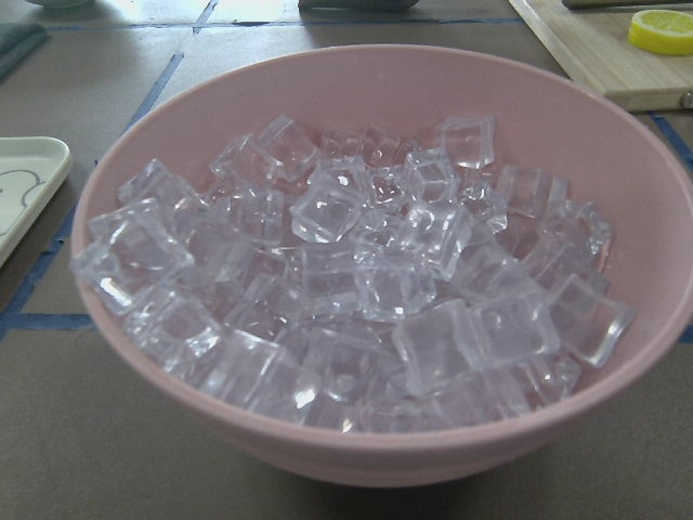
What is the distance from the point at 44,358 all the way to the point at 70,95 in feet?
0.927

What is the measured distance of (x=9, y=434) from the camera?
0.687 feet

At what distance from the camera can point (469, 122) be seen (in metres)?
0.232

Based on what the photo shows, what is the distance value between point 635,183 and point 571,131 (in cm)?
3.9

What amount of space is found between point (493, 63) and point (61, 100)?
36.9 centimetres

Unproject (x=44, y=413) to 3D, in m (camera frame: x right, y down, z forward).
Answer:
(-0.130, 0.065, 0.216)

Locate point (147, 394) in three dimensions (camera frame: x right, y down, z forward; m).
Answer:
(-0.087, 0.058, 0.221)

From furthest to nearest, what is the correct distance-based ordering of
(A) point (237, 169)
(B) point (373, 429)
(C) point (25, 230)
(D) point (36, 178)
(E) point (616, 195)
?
(D) point (36, 178), (C) point (25, 230), (A) point (237, 169), (E) point (616, 195), (B) point (373, 429)

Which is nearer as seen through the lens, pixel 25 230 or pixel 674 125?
pixel 25 230

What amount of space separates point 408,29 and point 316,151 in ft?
1.055

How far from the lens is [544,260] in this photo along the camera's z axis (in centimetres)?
18.7

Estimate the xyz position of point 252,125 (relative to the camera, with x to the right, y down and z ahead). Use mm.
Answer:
(-46, -67, 245)

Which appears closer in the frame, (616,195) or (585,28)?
(616,195)

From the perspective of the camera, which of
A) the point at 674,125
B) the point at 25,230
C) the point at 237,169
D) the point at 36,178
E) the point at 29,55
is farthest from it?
the point at 29,55

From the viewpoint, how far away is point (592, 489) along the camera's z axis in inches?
7.35

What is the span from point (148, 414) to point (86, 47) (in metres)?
0.440

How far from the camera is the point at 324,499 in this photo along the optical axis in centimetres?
18.7

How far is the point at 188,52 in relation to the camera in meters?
0.485

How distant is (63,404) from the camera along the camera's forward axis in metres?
0.219

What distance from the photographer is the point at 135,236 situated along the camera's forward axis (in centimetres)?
15.2

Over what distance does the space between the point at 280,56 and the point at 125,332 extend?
0.164m

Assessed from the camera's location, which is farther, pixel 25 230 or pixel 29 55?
pixel 29 55

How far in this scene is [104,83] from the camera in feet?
1.452
